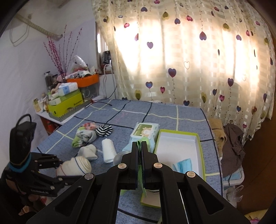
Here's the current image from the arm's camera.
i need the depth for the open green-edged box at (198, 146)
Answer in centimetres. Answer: 31.5
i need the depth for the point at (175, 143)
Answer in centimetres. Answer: 37.3
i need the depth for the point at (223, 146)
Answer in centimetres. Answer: 53.4
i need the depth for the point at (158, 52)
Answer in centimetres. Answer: 60.5
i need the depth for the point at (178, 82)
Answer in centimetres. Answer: 66.9
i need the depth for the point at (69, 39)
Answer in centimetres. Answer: 70.1
